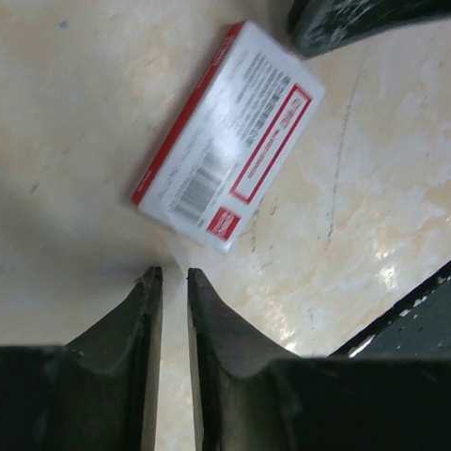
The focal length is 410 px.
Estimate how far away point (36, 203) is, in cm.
12.9
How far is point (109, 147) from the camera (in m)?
0.132
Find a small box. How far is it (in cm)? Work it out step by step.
Location: (256, 94)
Endpoints: (176, 230), (284, 49)
Span in pixels = sqrt((284 - 176)**2 + (230 - 49)**2) = 211 px
True span ~ 6.9 cm
Distance = focal length * true span / span in pixels = 410 * 6.9 / 211 = 13.4 cm
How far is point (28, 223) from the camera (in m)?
0.130
